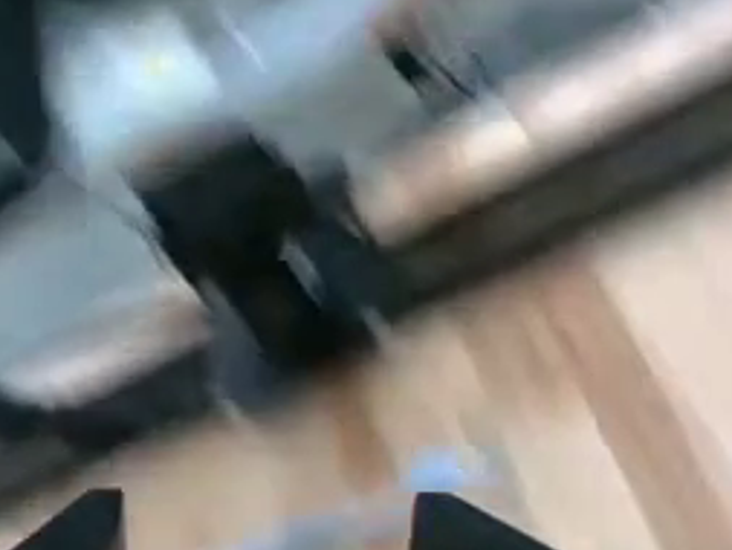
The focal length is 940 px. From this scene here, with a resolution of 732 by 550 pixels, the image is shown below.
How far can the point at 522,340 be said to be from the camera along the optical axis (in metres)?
0.544

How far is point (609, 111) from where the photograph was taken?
0.639 meters

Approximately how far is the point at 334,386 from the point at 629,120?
240mm

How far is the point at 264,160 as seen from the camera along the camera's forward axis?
1.740 ft

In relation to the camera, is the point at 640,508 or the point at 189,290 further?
the point at 189,290

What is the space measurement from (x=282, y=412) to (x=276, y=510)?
74 mm

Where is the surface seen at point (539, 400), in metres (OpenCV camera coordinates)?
(0.087, 0.066, 0.507)

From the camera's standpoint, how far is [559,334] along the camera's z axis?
0.534 m

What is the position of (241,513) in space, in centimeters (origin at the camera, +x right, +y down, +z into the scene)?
(-7.2, 13.9, 53.4)

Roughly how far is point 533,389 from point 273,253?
0.552ft

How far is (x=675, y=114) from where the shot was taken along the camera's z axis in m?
0.607

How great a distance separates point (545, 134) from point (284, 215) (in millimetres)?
206

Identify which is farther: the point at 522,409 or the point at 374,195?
the point at 374,195

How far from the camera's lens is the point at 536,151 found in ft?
2.115

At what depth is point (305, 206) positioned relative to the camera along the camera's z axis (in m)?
0.564

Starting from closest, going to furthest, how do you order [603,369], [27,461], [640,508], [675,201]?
[640,508], [603,369], [675,201], [27,461]

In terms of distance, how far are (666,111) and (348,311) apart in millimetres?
222

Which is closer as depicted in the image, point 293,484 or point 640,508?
point 640,508

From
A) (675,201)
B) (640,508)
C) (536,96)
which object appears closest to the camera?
(640,508)

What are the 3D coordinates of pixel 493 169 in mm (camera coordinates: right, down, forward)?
(80, -68, 658)

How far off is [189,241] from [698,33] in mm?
368

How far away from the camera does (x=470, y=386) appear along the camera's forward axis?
1.755 feet

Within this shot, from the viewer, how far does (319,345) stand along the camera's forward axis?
590 mm
